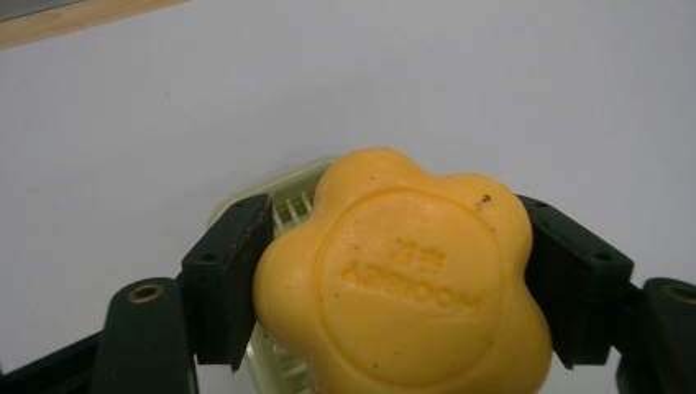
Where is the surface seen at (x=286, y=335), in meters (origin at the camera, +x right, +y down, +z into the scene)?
(-0.012, 0.027, 0.070)

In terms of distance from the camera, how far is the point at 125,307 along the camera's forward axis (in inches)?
2.40

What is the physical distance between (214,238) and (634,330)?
8.2cm

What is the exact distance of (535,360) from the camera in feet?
0.23

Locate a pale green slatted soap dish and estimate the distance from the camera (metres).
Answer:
(283,204), 0.187 metres

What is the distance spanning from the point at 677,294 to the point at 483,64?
0.23m

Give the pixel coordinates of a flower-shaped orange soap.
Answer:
(401, 284)

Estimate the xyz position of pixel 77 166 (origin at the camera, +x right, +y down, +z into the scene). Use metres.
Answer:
(-0.169, -0.019, 0.221)

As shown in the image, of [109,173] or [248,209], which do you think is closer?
[248,209]

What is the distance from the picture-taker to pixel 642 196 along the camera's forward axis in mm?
208

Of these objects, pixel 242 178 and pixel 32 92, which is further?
pixel 32 92

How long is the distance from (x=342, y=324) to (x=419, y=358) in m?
0.01

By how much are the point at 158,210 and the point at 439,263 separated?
191mm

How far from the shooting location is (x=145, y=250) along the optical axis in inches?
7.77

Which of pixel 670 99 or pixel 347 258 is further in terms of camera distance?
pixel 670 99

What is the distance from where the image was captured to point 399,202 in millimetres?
70

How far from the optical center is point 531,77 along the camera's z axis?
0.25m

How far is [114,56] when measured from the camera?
0.26 m

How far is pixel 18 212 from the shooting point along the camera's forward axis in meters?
0.21
